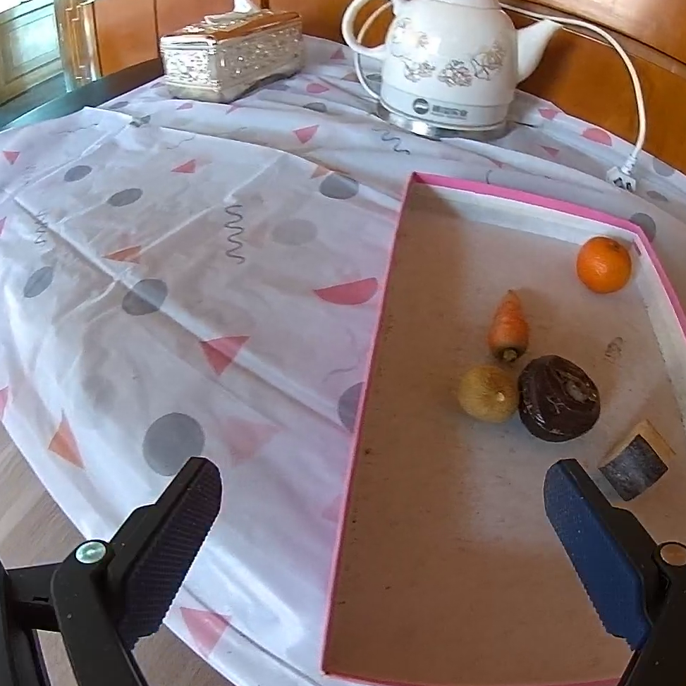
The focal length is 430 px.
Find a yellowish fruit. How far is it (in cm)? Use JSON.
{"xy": [487, 393], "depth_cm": 18.8}
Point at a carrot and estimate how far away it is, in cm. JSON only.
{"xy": [506, 324], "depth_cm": 22.0}
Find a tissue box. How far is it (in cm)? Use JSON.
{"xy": [233, 53], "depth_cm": 42.8}
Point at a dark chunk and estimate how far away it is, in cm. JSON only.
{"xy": [635, 458], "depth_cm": 16.3}
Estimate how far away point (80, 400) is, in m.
0.190
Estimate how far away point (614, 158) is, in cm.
44.2
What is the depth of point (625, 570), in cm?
6.5
